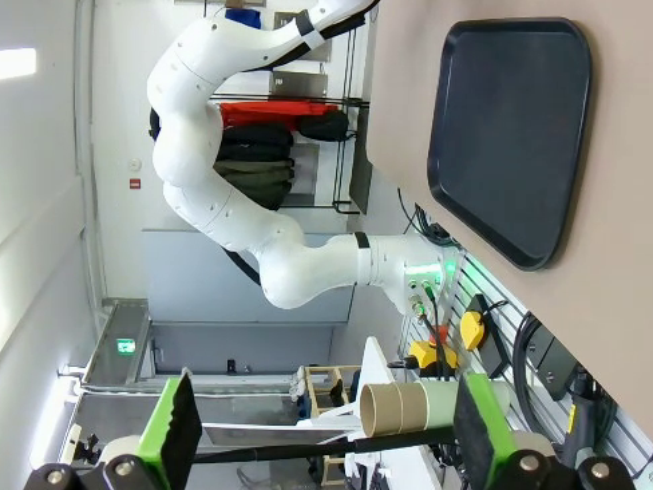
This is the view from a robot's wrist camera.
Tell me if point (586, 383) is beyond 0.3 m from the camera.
Yep
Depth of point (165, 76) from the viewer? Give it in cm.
75.5 cm
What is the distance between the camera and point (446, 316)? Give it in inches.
38.8 in
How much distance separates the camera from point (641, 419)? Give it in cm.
31.4 cm
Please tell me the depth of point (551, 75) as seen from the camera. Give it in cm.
43.9 cm
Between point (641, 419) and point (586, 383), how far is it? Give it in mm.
234 mm
